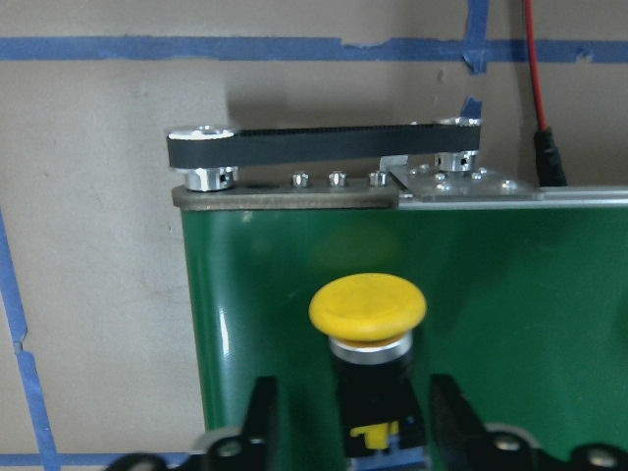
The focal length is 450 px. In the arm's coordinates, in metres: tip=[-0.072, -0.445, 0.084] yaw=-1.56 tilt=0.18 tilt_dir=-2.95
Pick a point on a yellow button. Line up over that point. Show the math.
Yellow button: at (363, 306)
Going straight down, the gripper lands at: (352, 400)
Offset right in the picture ~ 0.004 m
Offset up in the picture ~ 0.035 m
Picture right, in the arm's axes = (cos(yaw), sin(yaw)) = (cos(-1.56), sin(-1.56)) = (0.011, -1.000)
Picture up, in the arm's axes = (-sin(yaw), cos(yaw)) = (1.000, 0.011)
Move = offset right * picture right + offset up * picture up = 0.004 * (0.011, -1.000) + 0.035 * (1.000, 0.011) = (0.035, -0.004) m
Target = tip + move = (-0.072, -0.445) + (0.035, -0.004) = (-0.037, -0.449) m
Length of the move = sqrt(0.035**2 + (-0.004)**2) = 0.035 m
Lined up to begin with (within 0.02 m)? 0.035 >= 0.02, so no
